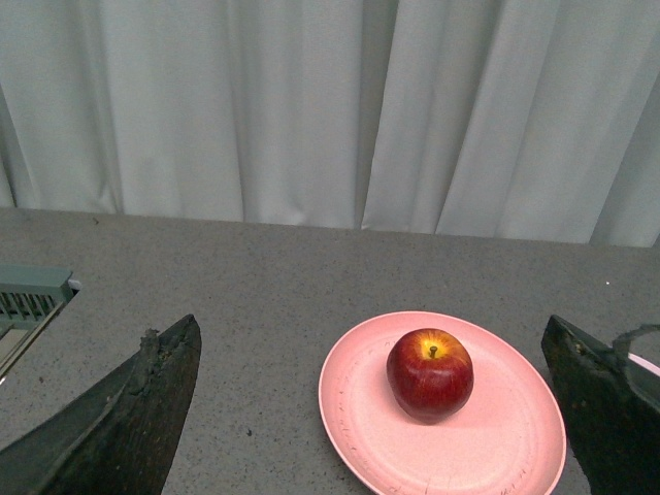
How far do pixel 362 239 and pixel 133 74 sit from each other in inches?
16.27

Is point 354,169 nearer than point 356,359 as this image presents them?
No

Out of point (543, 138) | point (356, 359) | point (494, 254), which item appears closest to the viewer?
point (356, 359)

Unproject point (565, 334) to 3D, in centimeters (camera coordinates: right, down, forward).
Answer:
(5.2, 1.8, 9.0)

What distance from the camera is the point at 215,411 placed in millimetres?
394

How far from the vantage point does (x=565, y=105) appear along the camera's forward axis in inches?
22.91

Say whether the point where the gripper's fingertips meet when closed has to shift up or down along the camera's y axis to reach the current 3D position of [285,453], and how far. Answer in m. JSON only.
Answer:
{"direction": "down", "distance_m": 0.158}

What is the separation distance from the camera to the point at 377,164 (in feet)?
2.040

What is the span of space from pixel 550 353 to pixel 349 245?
561mm

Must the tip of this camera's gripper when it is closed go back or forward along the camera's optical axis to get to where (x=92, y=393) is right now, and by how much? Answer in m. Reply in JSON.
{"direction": "back", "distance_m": 0.031}

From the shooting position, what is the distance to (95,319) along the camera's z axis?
49.5cm

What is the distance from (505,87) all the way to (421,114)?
11.7 cm

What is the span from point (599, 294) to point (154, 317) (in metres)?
0.614

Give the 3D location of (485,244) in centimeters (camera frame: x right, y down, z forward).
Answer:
(26.0, -1.5, 68.5)

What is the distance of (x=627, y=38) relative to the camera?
1.759 feet

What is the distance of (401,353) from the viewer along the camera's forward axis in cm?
37.7

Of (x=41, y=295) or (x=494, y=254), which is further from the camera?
(x=494, y=254)

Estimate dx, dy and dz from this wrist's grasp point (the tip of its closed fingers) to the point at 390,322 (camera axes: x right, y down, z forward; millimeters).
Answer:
(60, 61, 374)

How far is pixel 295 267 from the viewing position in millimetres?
600

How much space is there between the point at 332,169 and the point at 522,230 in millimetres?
342

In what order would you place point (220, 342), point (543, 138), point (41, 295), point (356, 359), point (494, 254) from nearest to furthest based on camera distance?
point (356, 359)
point (220, 342)
point (41, 295)
point (543, 138)
point (494, 254)

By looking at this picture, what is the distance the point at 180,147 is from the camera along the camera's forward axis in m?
0.634

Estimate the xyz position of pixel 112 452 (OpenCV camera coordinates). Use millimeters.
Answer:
(-35, 32, 66)

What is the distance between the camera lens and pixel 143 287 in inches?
21.56

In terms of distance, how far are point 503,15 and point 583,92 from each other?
0.545 feet

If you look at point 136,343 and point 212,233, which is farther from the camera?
point 212,233

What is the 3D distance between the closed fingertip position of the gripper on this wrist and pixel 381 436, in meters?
0.314
